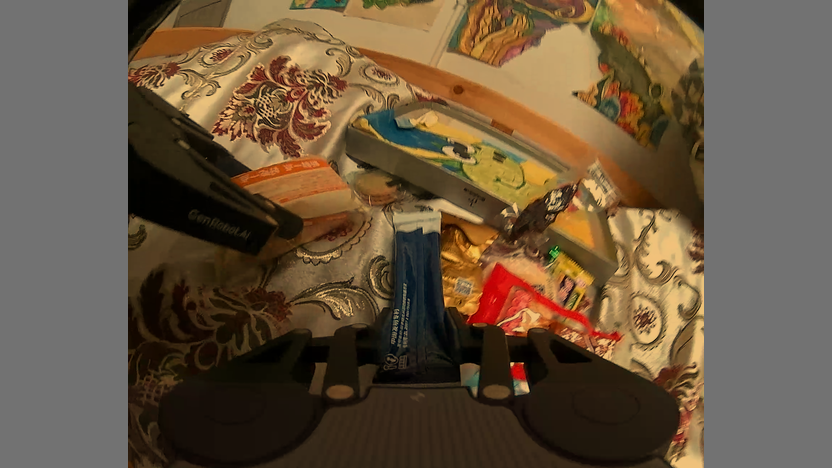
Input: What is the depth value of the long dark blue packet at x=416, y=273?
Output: about 6.1 in
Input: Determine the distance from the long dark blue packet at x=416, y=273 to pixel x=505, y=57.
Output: about 21.2 in
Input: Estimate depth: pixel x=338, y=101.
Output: about 11.5 in
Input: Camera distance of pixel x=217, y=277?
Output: about 6.0 in
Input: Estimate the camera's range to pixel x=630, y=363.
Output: about 7.3 in
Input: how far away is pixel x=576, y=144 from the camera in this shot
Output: about 16.2 in
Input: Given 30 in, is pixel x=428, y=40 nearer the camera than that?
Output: yep
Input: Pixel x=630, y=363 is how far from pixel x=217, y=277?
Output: about 14.5 in
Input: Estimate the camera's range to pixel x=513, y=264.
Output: about 8.8 in
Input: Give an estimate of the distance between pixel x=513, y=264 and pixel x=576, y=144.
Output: about 13.9 in
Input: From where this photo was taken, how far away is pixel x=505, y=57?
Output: about 17.1 in
